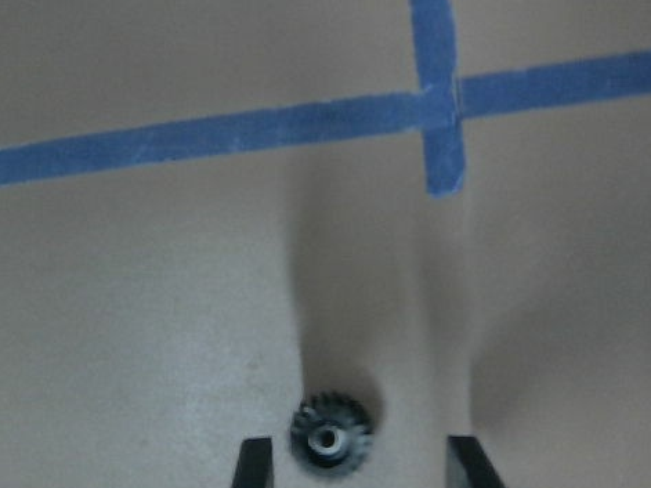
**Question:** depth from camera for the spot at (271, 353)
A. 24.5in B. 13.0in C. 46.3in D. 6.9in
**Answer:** D. 6.9in

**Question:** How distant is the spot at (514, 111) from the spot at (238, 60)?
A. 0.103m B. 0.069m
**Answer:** B. 0.069m

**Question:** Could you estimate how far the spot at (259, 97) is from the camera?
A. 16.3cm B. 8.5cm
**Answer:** A. 16.3cm

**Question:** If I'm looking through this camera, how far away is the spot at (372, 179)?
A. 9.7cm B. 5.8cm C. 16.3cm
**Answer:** C. 16.3cm

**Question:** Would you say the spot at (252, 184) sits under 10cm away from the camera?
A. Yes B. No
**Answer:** B. No

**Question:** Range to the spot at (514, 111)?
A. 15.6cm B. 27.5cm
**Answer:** A. 15.6cm

